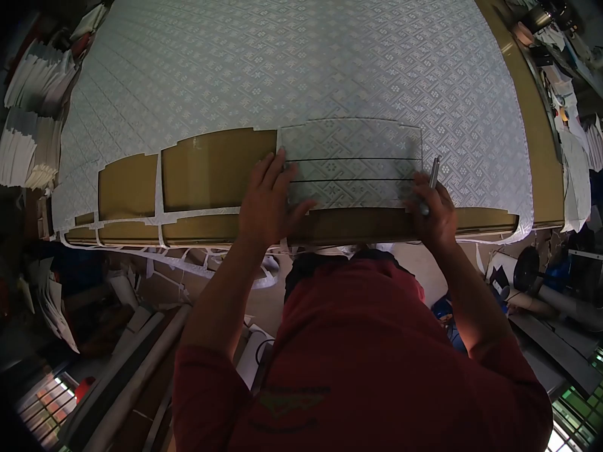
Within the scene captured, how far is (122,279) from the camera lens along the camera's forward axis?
147.7 centimetres

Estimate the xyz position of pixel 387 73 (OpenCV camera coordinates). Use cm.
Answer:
(17.2, -31.4, 37.5)

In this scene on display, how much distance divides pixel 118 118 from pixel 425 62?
789mm

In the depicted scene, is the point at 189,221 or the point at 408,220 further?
the point at 189,221

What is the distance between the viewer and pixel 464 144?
0.373 meters

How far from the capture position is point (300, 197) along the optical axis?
40.7 cm

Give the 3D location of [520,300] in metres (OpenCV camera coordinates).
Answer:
(1.769, 0.634, 1.172)

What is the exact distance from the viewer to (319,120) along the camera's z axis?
1.303 ft

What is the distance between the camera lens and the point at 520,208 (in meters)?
0.364

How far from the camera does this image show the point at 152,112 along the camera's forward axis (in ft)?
1.399

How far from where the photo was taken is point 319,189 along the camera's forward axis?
407 mm

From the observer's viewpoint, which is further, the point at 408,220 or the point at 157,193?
the point at 157,193

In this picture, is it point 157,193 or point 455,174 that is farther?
point 157,193

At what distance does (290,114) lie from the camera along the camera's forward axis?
40.0cm

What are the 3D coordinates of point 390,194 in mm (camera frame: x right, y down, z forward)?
(162, -58, 397)

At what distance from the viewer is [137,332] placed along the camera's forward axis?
1.182 meters

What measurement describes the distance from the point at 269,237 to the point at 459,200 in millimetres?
376

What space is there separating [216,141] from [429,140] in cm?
42.3

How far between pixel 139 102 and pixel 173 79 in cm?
11.6

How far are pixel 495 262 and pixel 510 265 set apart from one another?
0.194 m

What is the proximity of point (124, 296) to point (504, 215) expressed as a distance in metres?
2.303
